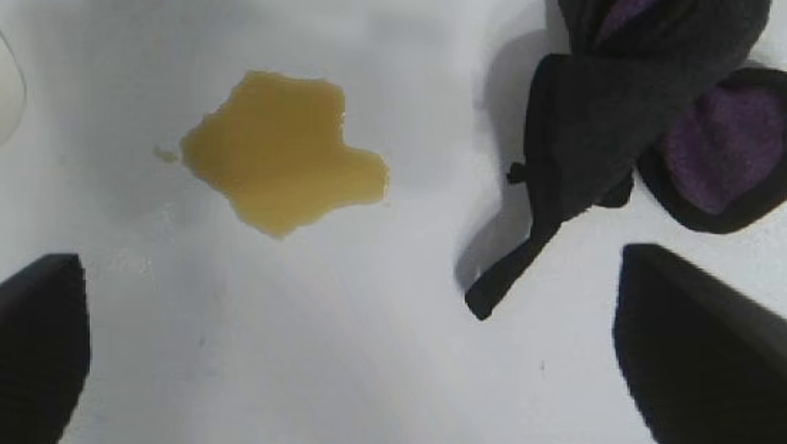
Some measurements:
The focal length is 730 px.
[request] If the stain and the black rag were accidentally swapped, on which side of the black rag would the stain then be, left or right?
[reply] Right.
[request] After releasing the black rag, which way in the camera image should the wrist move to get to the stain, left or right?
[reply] Left.
